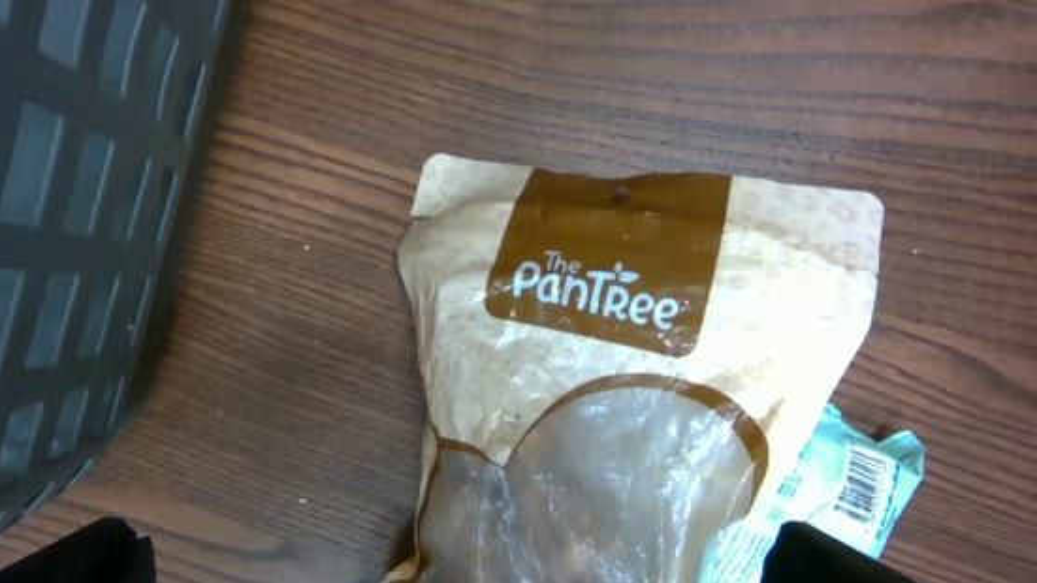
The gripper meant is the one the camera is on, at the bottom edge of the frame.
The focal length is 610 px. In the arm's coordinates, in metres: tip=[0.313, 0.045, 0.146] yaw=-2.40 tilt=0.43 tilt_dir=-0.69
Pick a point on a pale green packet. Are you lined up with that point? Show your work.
Pale green packet: pixel (845, 489)
Going straight down, the gripper lands at: (455, 431)
Offset right in the image: about 0.138 m
Offset up in the image: about -0.022 m
Image right, in the arm's axes = (cos(yaw), sin(yaw)) = (cos(-2.40), sin(-2.40)) = (-0.737, -0.675)
Image up, in the arm's axes = (-sin(yaw), cos(yaw)) = (0.675, -0.737)
Move = offset right * image right + offset up * image up = 0.138 * (-0.737, -0.675) + (-0.022) * (0.675, -0.737) = (-0.117, -0.077) m
Goal = tip + move = (0.313, 0.045) + (-0.117, -0.077) = (0.196, -0.032) m
Length of the move = sqrt((-0.117)^2 + (-0.077)^2) = 0.140 m
Lined up (within 0.02 m)? 0.140 >= 0.02, so no
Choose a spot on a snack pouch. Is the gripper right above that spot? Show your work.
Snack pouch: pixel (642, 303)
Going straight down, the gripper lands at: (455, 431)
Offset right in the image: about 0.060 m
Offset up in the image: about 0.043 m
Image right, in the arm's axes = (cos(yaw), sin(yaw)) = (cos(-2.40), sin(-2.40)) = (-0.737, -0.675)
Image up, in the arm's axes = (-sin(yaw), cos(yaw)) = (0.675, -0.737)
Move = offset right * image right + offset up * image up = 0.060 * (-0.737, -0.675) + 0.043 * (0.675, -0.737) = (-0.015, -0.072) m
Goal = tip + move = (0.313, 0.045) + (-0.015, -0.072) = (0.298, -0.027) m
Length of the move = sqrt((-0.015)^2 + (-0.072)^2) = 0.074 m
Lined up (within 0.02 m)? 0.074 >= 0.02, so no
